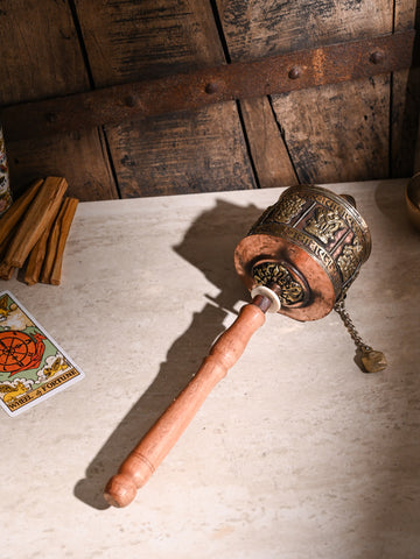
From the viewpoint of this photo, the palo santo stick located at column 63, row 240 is 0.796 m away.
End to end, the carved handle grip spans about 0.177 m.
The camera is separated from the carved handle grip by 0.623 m.
